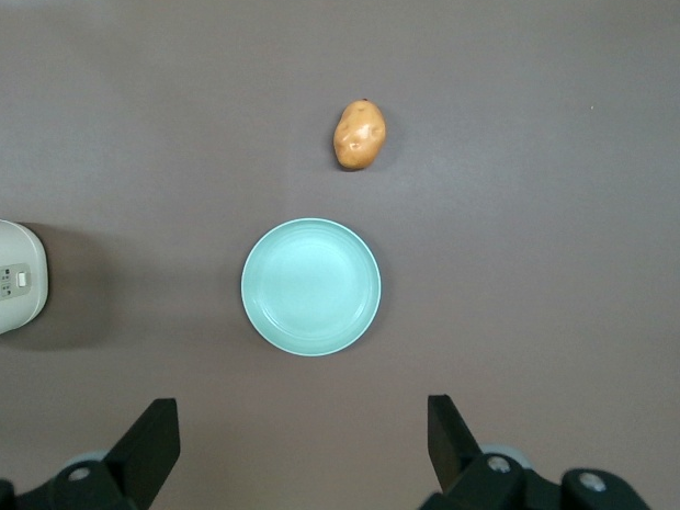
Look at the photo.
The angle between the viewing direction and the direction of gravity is 5°.
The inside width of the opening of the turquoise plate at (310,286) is 7 in.
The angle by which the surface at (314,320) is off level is 1°.
